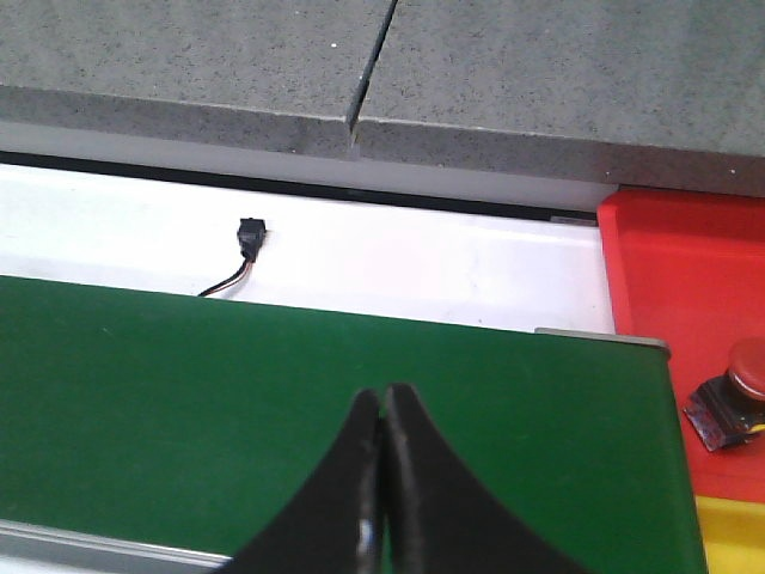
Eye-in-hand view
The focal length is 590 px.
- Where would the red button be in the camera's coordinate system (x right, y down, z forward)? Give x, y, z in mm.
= (212, 46, 341)
